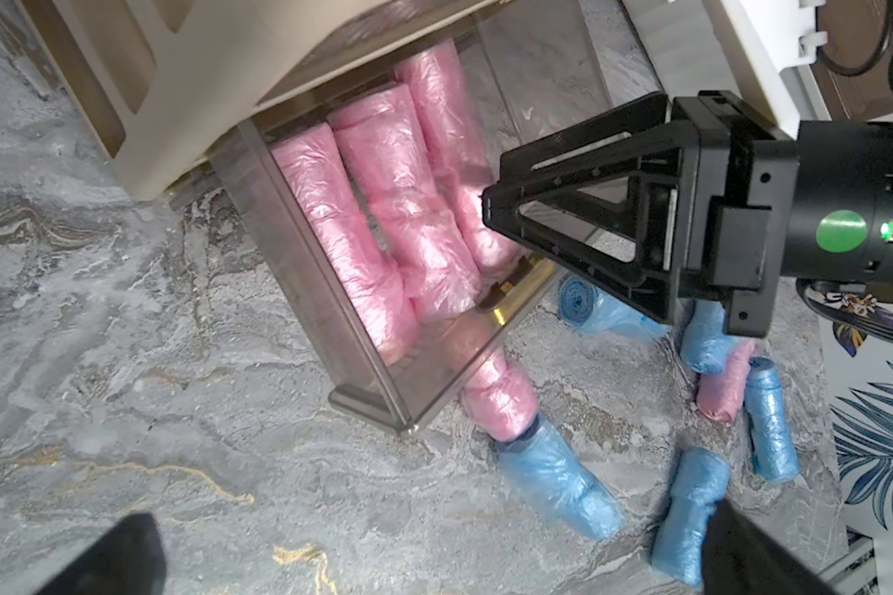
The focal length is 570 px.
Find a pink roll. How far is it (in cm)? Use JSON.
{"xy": [306, 156], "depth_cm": 25.2}
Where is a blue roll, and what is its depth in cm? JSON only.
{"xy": [547, 475], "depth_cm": 37.7}
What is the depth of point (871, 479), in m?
0.73
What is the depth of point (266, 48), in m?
0.12
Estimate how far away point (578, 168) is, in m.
0.22
